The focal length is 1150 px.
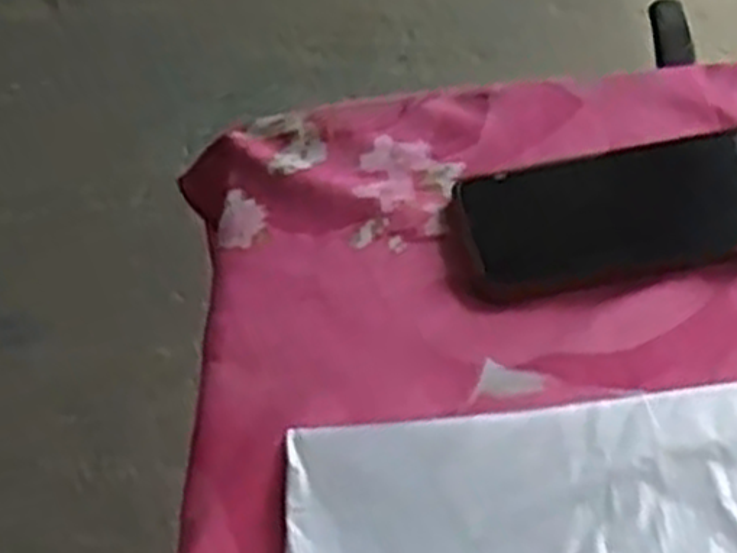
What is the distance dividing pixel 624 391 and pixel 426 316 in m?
0.087

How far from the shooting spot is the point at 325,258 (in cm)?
49.3

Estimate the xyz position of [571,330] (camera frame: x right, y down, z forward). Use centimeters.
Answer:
(7.8, 2.1, 44.0)

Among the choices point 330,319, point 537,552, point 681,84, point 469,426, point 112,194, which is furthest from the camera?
point 112,194

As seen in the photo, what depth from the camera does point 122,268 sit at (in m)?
1.234

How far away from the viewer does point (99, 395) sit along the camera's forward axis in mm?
1262

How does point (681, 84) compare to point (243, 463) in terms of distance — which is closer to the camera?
point (243, 463)

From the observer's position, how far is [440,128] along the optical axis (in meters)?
0.532

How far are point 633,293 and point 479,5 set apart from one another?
1122mm

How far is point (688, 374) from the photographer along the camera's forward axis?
418mm

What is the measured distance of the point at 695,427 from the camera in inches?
15.63

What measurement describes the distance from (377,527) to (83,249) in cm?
90.8

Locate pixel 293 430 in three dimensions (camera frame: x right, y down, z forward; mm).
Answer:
(-27, 56, 420)

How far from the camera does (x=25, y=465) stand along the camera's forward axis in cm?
126.1

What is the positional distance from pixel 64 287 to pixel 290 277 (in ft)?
2.647

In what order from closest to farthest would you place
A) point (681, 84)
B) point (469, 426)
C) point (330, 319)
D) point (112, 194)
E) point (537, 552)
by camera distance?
point (537, 552) < point (469, 426) < point (330, 319) < point (681, 84) < point (112, 194)

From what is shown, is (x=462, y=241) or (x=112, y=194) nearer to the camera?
(x=462, y=241)

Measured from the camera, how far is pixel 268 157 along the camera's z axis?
1.776ft

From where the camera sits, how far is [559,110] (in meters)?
0.534

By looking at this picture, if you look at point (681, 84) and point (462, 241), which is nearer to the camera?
point (462, 241)

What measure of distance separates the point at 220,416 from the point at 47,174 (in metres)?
1.040

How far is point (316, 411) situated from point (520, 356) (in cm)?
8.0

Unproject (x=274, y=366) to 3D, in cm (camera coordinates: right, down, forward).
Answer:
(-3.7, 3.5, 45.2)
